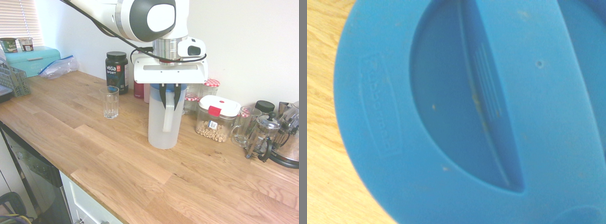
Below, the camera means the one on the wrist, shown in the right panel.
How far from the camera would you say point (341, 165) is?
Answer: 0.320 m or so.
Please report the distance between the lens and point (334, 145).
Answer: About 0.322 m.
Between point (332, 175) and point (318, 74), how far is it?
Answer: The distance is about 0.117 m.
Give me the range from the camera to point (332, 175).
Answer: I'd say 0.317 m.
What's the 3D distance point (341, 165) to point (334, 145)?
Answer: Estimated: 0.025 m.
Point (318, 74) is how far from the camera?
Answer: 0.333 m or so.
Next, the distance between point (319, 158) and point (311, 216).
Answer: About 0.063 m.
